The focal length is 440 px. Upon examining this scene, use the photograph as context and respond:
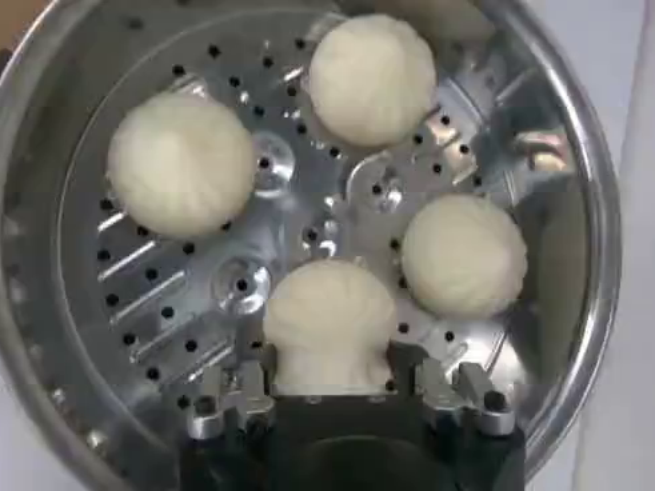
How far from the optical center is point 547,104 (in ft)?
0.773

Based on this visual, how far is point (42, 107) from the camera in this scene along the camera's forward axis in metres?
0.187

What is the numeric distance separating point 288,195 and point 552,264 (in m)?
0.154

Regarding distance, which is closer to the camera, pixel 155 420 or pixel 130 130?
pixel 130 130

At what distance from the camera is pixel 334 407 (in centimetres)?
12.7

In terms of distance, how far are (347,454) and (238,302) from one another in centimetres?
15.3

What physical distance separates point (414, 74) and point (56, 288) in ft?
0.720

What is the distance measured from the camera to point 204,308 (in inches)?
9.58

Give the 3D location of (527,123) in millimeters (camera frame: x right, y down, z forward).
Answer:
(114, -69, 250)

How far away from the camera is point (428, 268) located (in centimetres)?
24.6

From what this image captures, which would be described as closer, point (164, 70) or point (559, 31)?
point (164, 70)

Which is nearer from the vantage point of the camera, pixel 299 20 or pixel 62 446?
pixel 62 446

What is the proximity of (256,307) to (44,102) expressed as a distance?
144mm

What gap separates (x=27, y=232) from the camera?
197 mm

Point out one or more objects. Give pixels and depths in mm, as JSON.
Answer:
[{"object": "steamed baozi", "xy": [327, 322], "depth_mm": 196}]

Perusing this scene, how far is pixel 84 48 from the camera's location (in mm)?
198

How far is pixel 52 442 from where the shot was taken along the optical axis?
0.162m

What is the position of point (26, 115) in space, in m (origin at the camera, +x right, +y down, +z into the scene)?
(-0.125, -0.054, 0.175)
